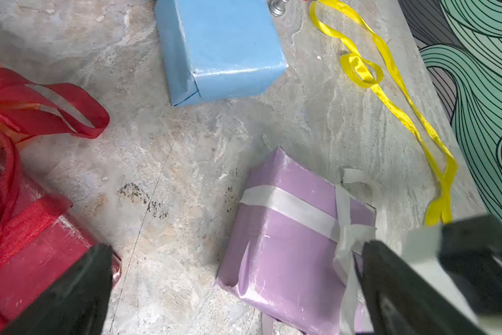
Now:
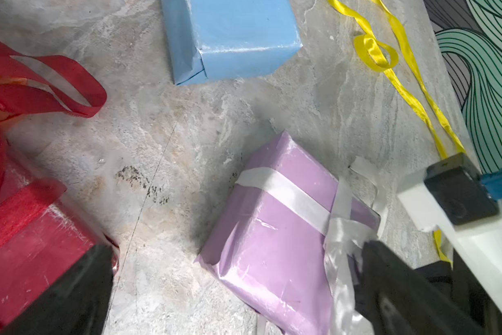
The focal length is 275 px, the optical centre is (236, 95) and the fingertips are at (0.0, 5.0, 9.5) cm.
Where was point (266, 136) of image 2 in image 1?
[259, 152]
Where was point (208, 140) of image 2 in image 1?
[204, 157]
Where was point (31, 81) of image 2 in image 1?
[43, 106]
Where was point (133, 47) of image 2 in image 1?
[133, 73]
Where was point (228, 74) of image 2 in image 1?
[221, 94]
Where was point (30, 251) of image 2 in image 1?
[41, 259]
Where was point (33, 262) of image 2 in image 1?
[44, 269]
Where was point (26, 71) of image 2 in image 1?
[38, 97]
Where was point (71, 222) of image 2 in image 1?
[78, 232]
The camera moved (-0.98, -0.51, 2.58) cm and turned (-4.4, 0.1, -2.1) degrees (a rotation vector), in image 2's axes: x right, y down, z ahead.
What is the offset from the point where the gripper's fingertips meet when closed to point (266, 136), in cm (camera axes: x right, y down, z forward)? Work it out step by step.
Match in image 1: (259, 152)
Lens distortion: small
With the camera's turn undone = (259, 152) rotated by (4.4, -0.1, 2.1) degrees = (257, 131)
Shift in x = 257 - 266 = -9 px, too small to triangulate
Estimated depth: about 35.6 cm
Right of the camera: about 3.8 cm
Down from the camera: about 5.0 cm
Offset = (right, down, depth) - fingertips = (3.8, 5.0, 35.6) - (0.0, 5.0, 9.5) = (3.8, 0.0, 26.1) cm
Between the fingers? no
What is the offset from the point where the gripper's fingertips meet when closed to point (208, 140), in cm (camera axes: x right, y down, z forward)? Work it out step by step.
Match in image 1: (204, 157)
Lens distortion: small
With the camera's turn undone = (204, 157) rotated by (4.4, -0.1, 2.1) degrees = (202, 134)
Shift in x = 202 - 208 = -6 px, too small to triangulate
Estimated depth: about 32.1 cm
Right of the camera: about -3.3 cm
Down from the camera: about 5.0 cm
Offset = (right, down, depth) - fingertips = (-3.3, 5.0, 32.1) - (0.0, 5.0, 9.5) = (-3.3, 0.0, 22.6) cm
Between the fingers? no
